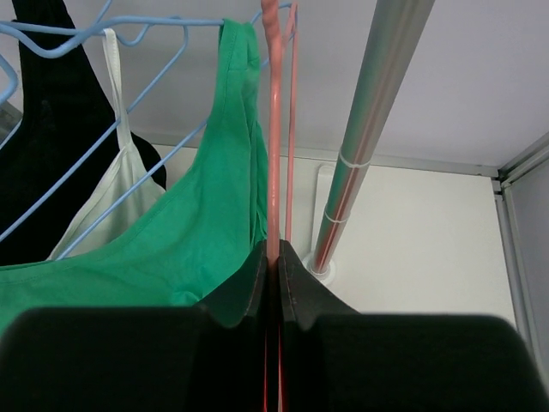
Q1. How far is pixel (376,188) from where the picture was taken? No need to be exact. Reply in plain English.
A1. The z-distance from the camera to pixel (376,188) is 601mm.

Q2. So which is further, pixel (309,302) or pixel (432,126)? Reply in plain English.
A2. Between pixel (309,302) and pixel (432,126), the one lying at greater depth is pixel (432,126).

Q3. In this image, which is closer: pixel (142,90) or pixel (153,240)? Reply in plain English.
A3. Between pixel (142,90) and pixel (153,240), the one closer to the camera is pixel (153,240).

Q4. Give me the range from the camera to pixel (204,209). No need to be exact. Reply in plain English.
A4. From where the picture was taken, pixel (204,209) is about 344mm away.

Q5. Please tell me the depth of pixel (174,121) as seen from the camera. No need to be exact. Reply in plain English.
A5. The camera is separated from pixel (174,121) by 600mm.

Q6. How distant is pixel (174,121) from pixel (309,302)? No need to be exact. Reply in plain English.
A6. The distance separating pixel (309,302) and pixel (174,121) is roughly 582mm.

